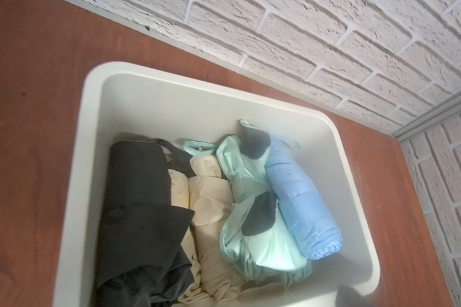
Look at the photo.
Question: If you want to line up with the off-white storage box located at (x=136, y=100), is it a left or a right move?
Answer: Left.

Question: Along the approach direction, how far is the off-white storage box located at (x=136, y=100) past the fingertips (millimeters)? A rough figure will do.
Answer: Around 163 mm.

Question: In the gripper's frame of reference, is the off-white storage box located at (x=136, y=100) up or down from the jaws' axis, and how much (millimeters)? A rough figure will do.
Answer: Up: 45 mm.

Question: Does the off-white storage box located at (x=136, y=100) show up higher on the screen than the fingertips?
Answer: Yes.

